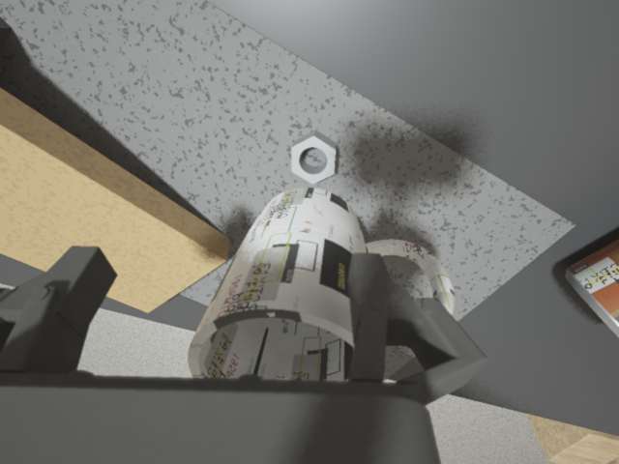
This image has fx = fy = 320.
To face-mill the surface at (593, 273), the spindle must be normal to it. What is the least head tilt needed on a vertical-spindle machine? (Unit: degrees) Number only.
82
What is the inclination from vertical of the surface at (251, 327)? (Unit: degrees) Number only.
1
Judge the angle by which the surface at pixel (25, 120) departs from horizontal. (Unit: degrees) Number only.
90
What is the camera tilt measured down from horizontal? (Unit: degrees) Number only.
57
